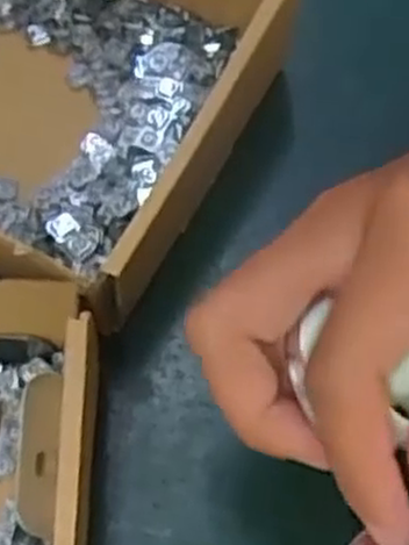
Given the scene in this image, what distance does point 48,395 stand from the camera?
0.288 m

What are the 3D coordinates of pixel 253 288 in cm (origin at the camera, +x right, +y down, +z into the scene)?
(1.2, 0.4, 22.2)

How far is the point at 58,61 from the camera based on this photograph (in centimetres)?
35.2

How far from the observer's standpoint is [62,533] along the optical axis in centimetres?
23.2

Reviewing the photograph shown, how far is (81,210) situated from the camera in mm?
317

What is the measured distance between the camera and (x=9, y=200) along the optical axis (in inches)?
12.77

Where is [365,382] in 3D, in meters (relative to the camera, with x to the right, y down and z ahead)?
(0.035, 0.024, 0.199)

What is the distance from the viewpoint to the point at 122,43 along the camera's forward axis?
0.350 meters

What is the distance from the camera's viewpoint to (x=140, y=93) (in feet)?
1.121

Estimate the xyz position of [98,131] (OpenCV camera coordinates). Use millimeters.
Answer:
(-41, -54, 339)

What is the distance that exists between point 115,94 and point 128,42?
23 millimetres

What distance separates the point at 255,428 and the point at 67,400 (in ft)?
0.183

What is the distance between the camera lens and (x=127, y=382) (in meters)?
0.304

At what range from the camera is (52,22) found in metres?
0.356

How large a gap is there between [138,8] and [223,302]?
17.8 centimetres
